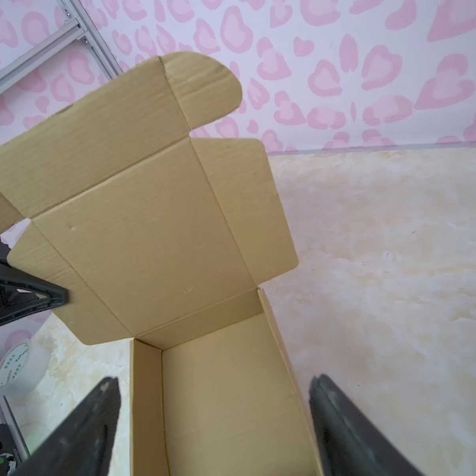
**what's the side-to-side gap from the fingers to the paper box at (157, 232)
Give it in cm. No need to be exact.**
left: 4 cm

**Please estimate how far the paper box lies ahead of the gripper tips along its pointing axis. Give it in cm. No need to be exact.**
14 cm

